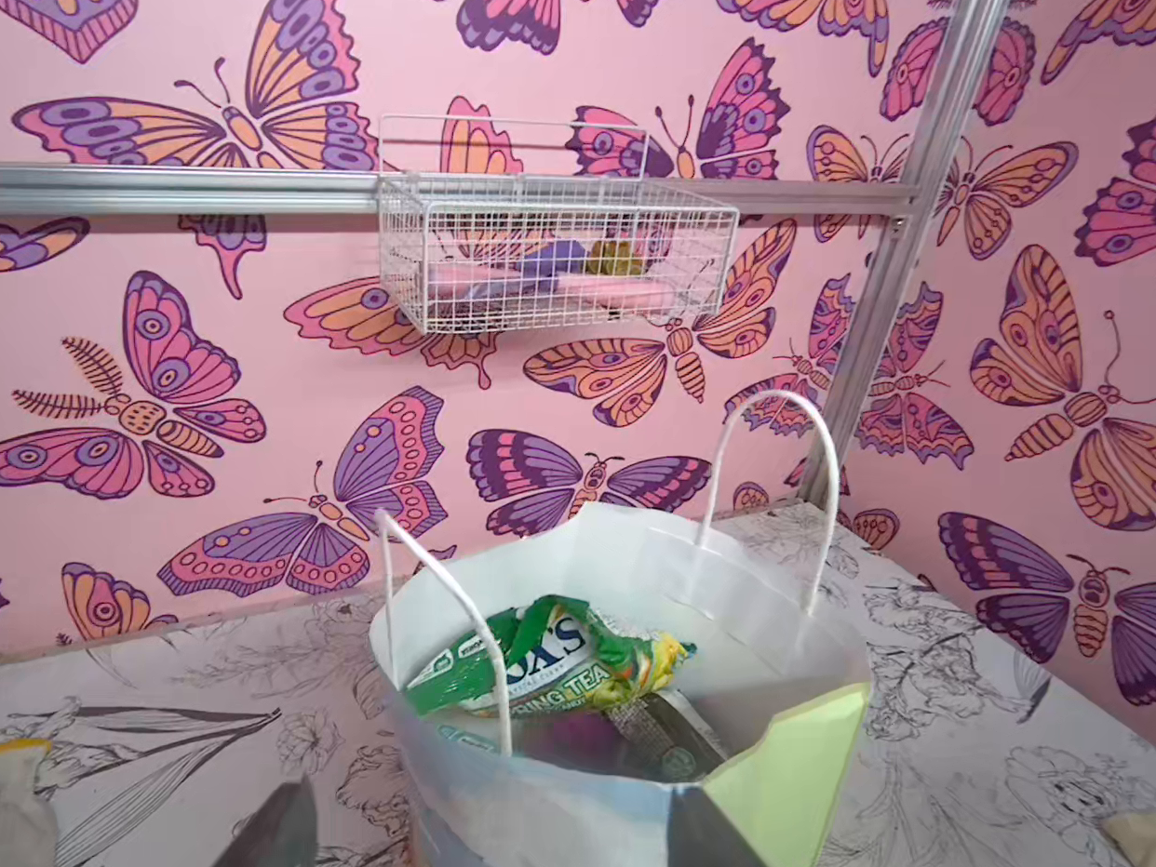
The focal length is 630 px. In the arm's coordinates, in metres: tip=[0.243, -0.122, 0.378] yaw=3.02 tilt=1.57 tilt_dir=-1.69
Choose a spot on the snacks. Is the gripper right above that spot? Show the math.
Snacks: pixel (550, 666)
Where the gripper would land: below the picture
Offset right in the picture ≈ 0.039 m
Offset up in the picture ≈ 0.194 m
Picture right, in the arm's axes = (cos(yaw), sin(yaw)) = (cos(3.02), sin(3.02)) = (-0.993, 0.121)
Picture up, in the arm's axes = (-sin(yaw), cos(yaw)) = (-0.121, -0.993)
Move = offset right · picture right + offset up · picture up = 0.039 · (-0.993, 0.121) + 0.194 · (-0.121, -0.993) = (-0.062, -0.188) m
New position = tip + move = (0.243, -0.122) + (-0.062, -0.188) = (0.181, -0.310) m
Length of the move = √((-0.062)² + (-0.188)²) = 0.198 m
Lined up (within 0.02 m)? 0.198 ≥ 0.02, so no
